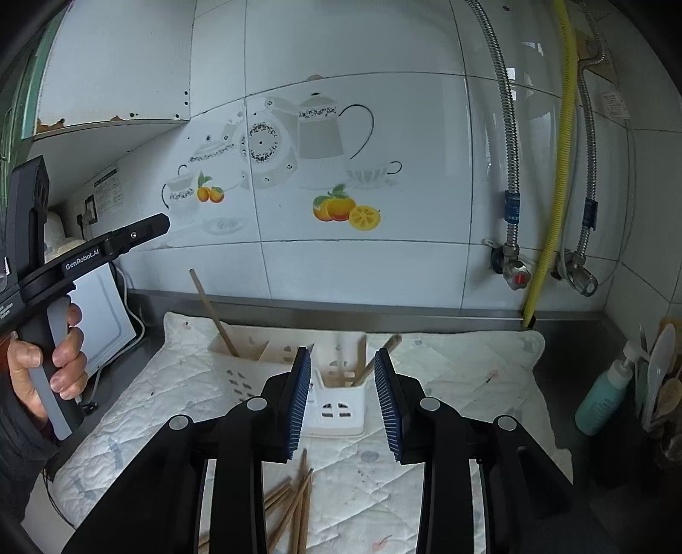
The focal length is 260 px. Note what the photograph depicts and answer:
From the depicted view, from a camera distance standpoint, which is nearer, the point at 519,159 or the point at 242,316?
the point at 519,159

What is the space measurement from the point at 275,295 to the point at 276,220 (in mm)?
137

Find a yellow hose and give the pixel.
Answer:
[563, 170]

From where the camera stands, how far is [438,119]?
10.97 inches

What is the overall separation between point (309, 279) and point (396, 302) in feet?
0.49

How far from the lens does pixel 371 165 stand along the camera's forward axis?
331mm

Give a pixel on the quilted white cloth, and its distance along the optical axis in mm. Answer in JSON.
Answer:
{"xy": [460, 383], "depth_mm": 384}

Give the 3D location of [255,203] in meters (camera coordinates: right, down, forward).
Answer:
(-0.137, -0.141, 0.393)

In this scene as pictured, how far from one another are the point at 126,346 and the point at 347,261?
621 mm

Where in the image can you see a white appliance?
(102, 315)

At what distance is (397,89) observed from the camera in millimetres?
272

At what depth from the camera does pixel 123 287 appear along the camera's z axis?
52.9cm

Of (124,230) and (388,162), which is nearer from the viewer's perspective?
(124,230)

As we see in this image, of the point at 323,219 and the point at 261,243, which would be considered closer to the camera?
the point at 323,219

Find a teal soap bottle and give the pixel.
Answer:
(602,396)

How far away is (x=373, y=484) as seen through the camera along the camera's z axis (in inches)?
10.04

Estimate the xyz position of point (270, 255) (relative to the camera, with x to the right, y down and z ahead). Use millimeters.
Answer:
(-117, -60, 431)

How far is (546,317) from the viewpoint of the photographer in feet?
1.11

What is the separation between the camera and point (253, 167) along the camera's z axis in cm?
36.6

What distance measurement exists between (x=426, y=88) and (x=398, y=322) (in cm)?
35.3

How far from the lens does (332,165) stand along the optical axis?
343mm
